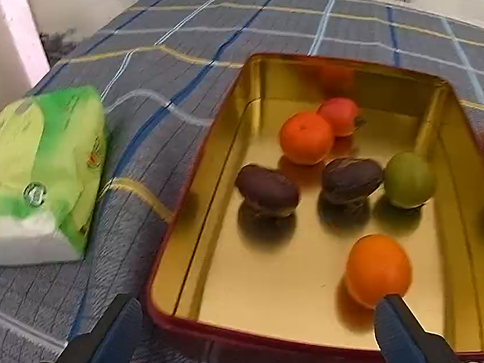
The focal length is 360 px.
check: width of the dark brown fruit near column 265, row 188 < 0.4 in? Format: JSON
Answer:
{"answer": false}
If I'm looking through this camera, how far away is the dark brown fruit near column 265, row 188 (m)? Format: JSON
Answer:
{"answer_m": 0.205}
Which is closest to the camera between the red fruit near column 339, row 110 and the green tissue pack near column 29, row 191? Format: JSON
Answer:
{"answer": "green tissue pack"}
